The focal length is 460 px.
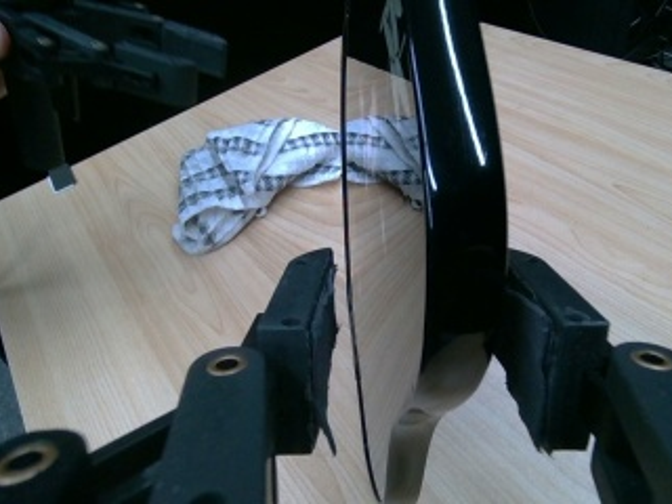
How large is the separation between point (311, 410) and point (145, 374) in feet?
0.865

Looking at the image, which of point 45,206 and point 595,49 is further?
point 595,49

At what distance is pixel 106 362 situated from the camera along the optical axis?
1.047 ft

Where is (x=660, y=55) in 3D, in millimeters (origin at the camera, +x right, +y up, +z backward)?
(1158, 703, -1527)

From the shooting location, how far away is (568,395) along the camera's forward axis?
2.77 inches

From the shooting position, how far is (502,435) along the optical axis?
0.752ft

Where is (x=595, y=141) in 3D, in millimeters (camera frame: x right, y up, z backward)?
(221, 94, -371)

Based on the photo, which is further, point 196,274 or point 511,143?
point 511,143

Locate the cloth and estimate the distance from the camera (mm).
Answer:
(257, 175), 370 mm

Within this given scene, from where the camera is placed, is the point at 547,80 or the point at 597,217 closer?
the point at 597,217

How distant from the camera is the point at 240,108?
52.8cm

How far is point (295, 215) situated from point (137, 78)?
16.6cm

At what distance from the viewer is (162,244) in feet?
1.281

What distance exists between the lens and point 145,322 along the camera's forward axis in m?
0.336

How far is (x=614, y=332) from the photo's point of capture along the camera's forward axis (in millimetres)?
254

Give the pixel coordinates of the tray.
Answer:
[450,158]

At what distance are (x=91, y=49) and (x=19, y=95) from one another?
7.6cm

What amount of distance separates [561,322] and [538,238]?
26.9cm

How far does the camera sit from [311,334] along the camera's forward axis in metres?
0.074
